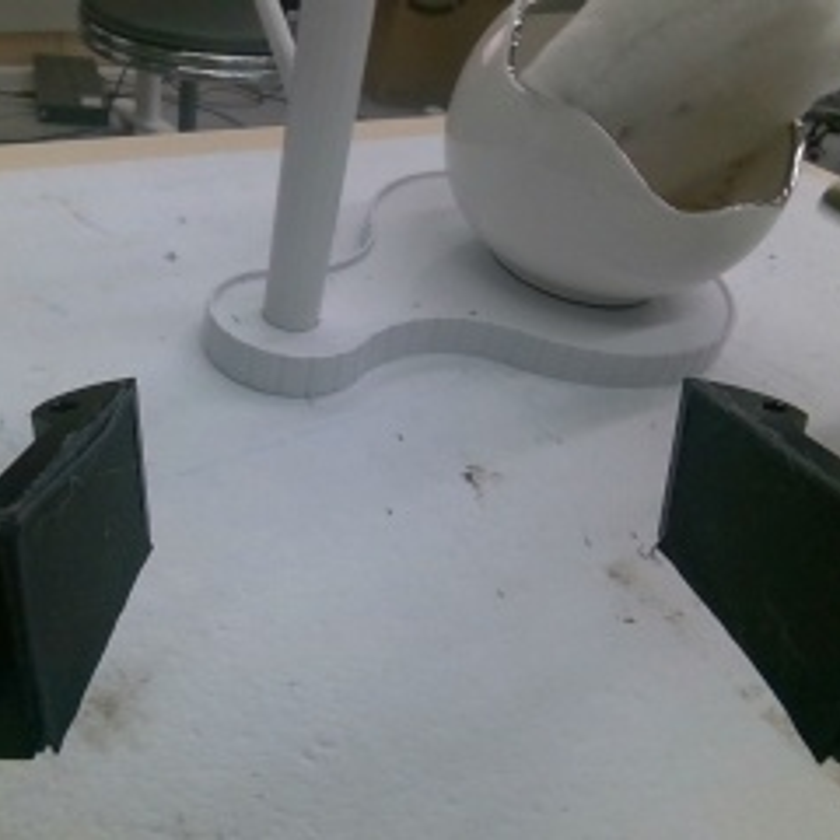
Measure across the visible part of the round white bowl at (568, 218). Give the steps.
True span ≈ 12.2 cm
Edges: (452, 101), (750, 248)
Span in pixels = √((750 − 452)² + (248 − 101)²) = 332 px
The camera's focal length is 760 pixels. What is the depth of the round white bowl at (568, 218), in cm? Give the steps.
Depth = focal length × true span ÷ span in pixels = 760 × 12.2 ÷ 332 = 27.9 cm
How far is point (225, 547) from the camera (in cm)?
19.5
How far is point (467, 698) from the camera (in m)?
0.17
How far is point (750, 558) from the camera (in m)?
0.09
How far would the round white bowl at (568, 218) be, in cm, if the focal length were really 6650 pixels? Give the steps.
Depth = focal length × true span ÷ span in pixels = 6650 × 12.2 ÷ 332 = 244.4 cm
